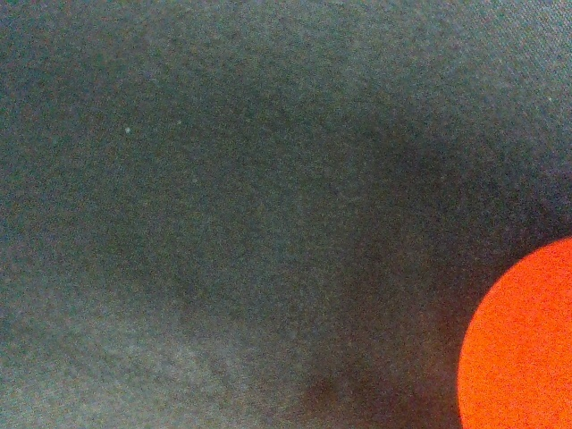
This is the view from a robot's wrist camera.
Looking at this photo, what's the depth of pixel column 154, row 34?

118 mm.

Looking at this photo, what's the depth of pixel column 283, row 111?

118 mm.

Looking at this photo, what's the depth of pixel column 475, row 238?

117 mm.

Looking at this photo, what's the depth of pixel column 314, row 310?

117 mm.

